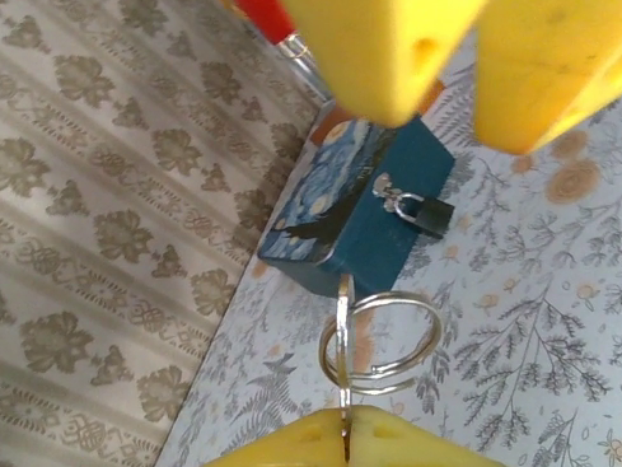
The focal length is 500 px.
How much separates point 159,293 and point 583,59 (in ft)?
1.917

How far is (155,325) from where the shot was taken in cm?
60.7

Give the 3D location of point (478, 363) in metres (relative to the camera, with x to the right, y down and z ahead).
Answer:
(0.111, 0.086, 0.319)

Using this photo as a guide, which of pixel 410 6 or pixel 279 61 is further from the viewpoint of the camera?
pixel 279 61

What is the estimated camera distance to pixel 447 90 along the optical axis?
1.861ft

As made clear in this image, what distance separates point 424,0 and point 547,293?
0.293 meters

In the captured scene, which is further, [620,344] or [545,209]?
[545,209]

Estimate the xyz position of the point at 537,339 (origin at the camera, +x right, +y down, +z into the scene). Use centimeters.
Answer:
(14.1, 6.6, 29.7)

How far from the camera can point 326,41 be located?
76 millimetres

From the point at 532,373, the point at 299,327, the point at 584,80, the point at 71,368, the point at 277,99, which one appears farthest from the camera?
the point at 277,99

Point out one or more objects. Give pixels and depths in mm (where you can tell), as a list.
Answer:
- blue swirl-painted tin [368, 247]: 414 mm
- key ring [425, 330]
- padlock [420, 210]: 426 mm

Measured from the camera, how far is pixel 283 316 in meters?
0.543

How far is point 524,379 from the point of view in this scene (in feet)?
0.943

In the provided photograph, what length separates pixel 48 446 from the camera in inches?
20.08

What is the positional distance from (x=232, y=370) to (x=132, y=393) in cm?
12.2

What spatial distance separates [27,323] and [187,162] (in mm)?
280

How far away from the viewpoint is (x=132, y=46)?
674 millimetres

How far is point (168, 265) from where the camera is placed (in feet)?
2.086
